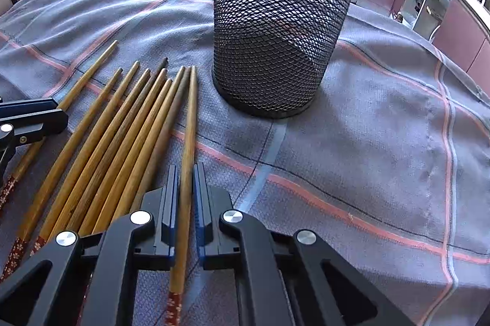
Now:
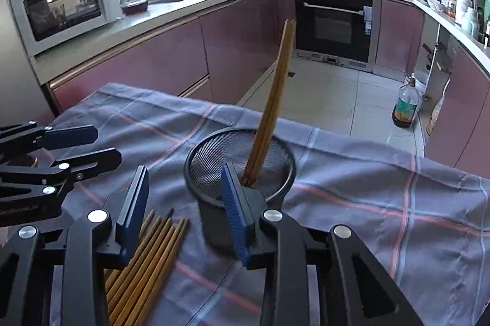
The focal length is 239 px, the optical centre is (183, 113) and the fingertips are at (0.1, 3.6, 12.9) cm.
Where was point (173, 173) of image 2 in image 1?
[163, 22]
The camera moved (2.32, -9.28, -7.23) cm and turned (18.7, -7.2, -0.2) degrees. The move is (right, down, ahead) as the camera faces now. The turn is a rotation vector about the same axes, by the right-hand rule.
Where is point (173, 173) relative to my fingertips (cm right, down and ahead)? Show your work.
In image 1: (163, 22)
Lens distortion: too large to triangulate
Depth ≈ 30.7 cm
Right of the camera ≈ -1.3 cm
Down from the camera ≈ 7.9 cm
Offset = (right, down, depth) - fingertips = (-1.3, 7.9, 30.7) - (0.1, 3.6, 12.9) = (-1.4, 4.3, 17.8) cm
Between the fingers? no
